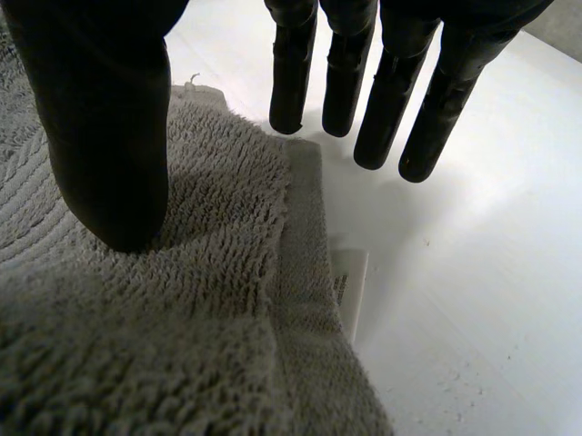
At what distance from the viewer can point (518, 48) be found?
18.46 inches

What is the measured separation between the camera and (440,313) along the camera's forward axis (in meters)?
0.152

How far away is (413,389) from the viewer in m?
0.132

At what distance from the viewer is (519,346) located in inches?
5.96

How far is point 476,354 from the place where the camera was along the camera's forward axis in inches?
5.69

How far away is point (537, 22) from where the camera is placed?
0.512 meters

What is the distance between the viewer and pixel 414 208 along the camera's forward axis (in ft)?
0.622

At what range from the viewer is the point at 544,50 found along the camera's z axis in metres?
0.493
